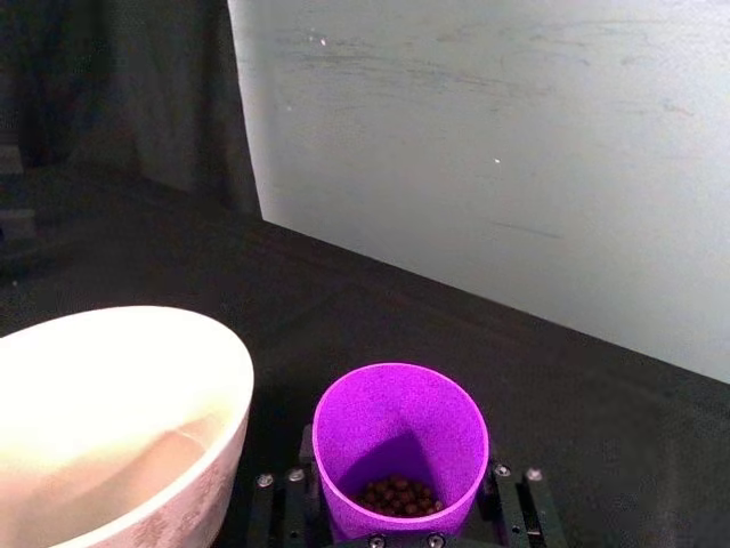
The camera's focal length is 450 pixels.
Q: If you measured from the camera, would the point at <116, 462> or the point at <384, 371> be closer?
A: the point at <384, 371>
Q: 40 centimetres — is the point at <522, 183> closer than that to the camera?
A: no
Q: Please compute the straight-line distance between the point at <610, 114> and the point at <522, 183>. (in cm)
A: 13.5 centimetres
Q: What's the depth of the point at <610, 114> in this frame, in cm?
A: 53.6 centimetres
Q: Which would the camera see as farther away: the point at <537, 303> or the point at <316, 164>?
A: the point at <316, 164>
